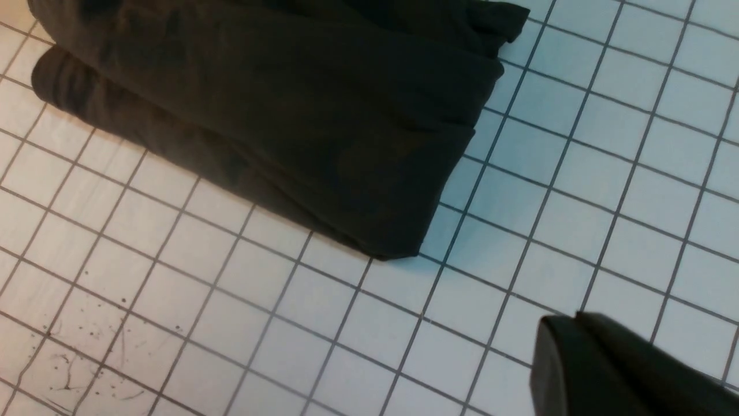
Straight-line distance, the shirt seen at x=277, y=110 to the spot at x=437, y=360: 19.2 centimetres.
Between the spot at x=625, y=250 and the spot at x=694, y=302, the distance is 5.2 centimetres.
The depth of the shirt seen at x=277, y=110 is 33.6 centimetres.
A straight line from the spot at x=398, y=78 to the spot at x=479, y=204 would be 10.3 centimetres long.
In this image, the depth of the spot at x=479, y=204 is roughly 36.2 centimetres.
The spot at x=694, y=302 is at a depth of 33.5 centimetres.
